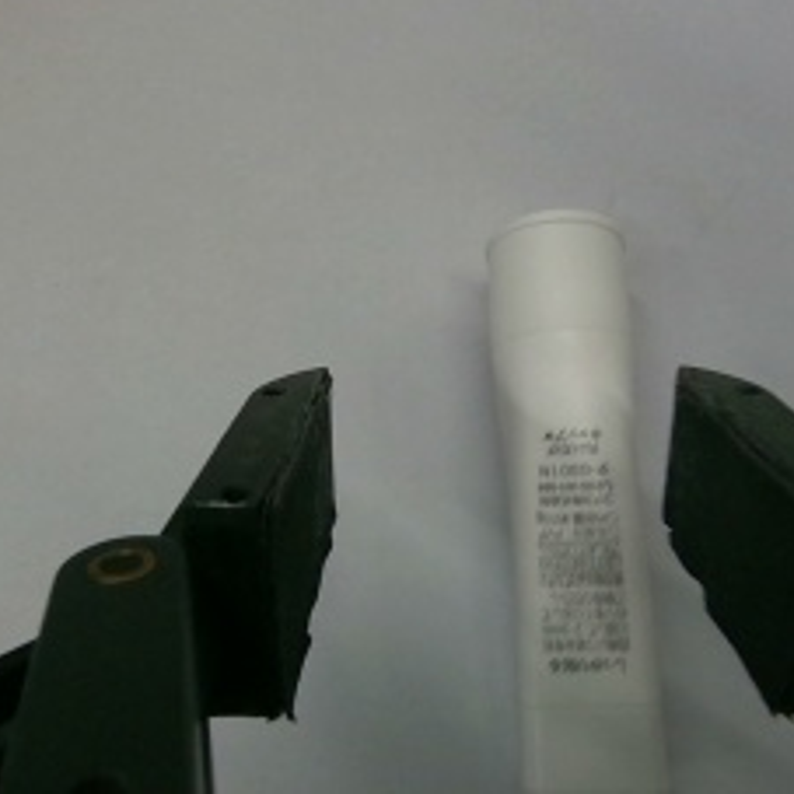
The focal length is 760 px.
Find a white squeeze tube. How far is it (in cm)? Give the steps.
Location: (571, 519)
Endpoints: (513, 510), (635, 501)
Apparent span = √((635 − 513)² + (510 − 501)²) = 122 px
Real span ≈ 1.9 cm
Depth = focal length × real span ÷ apparent span = 760 × 1.9 ÷ 122 = 11.8 cm
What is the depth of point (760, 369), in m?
0.14
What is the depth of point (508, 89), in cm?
16.3
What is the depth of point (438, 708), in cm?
12.4
